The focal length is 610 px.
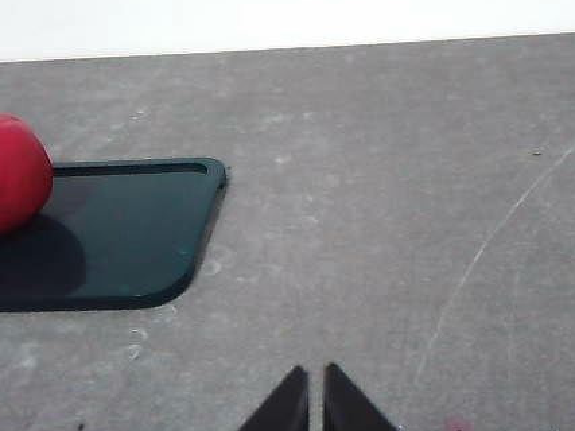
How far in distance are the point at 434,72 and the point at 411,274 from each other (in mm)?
328

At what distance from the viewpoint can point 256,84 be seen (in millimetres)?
605

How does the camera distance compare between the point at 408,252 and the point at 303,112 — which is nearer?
the point at 408,252

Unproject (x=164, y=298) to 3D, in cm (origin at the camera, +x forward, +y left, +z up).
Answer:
(32.7, 6.6, -4.5)

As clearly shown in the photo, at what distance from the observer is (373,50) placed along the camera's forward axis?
2.198 ft

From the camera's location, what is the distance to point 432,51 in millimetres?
650

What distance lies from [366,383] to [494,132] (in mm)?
278

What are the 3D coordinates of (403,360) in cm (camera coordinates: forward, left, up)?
(27.6, -5.3, -6.7)

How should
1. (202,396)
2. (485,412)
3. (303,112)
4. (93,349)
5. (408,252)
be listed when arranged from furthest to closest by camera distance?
1. (303,112)
2. (408,252)
3. (93,349)
4. (202,396)
5. (485,412)

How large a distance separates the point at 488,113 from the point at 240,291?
0.944 ft

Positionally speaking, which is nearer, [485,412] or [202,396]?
[485,412]

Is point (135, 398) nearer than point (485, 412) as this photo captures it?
No

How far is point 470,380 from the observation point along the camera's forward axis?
263 millimetres

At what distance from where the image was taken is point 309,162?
17.93 inches

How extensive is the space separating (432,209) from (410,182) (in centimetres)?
3.8

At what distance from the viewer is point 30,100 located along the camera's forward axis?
614mm

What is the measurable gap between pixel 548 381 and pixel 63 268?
26.4 centimetres

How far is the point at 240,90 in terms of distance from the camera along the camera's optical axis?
23.35 inches

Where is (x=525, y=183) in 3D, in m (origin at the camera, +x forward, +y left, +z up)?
(0.403, -0.160, 0.021)

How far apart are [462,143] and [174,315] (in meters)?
0.264

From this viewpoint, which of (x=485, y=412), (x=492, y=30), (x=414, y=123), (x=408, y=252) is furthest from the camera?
(x=492, y=30)

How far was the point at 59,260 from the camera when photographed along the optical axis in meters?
0.363

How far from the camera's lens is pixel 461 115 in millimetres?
507
